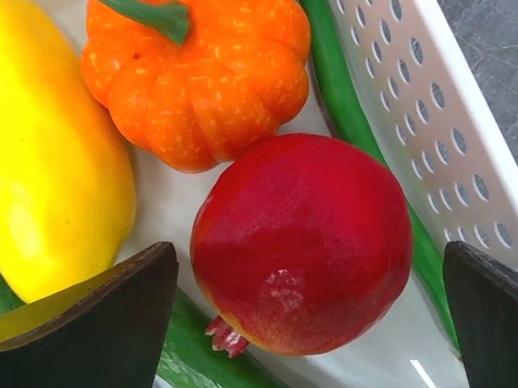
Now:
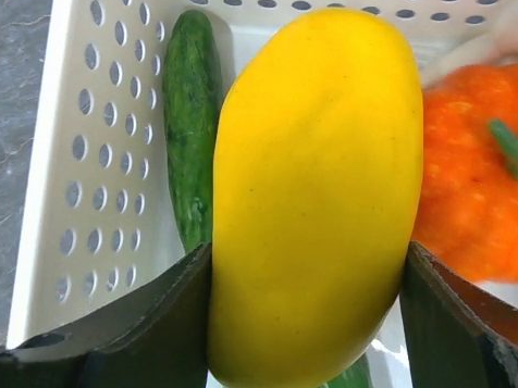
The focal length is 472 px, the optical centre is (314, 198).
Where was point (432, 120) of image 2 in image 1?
[90, 12]
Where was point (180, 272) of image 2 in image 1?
on the gripper
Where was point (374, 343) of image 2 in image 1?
hidden
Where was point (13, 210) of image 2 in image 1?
out of view
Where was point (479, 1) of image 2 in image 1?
out of view
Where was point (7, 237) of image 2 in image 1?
out of view
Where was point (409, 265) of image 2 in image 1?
on the gripper
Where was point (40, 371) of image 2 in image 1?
on the gripper
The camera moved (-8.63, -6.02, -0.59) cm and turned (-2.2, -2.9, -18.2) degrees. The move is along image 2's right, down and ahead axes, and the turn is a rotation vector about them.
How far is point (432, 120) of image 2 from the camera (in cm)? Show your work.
In image 1: (90, 12)
Lens distortion: small
Without the rotation = (90, 12) rotated by (2.2, 2.9, 18.2) degrees = (186, -63)
Parallax in x = 186 - 432 = -246 px
Pixels from centre = 186 - 314 = -128 px
Depth = (focal length * move right - pixels from centre * move ahead) / parallax = (472 * (-8.63) - (-128) * (-0.59)) / (-246) = (-4073.36 - 75.52) / (-246) = -4148.88 / (-246) = 16.9 cm
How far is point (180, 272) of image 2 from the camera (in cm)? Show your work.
In image 1: it moves with the camera, so can't triangulate
Depth ~ 11.4 cm
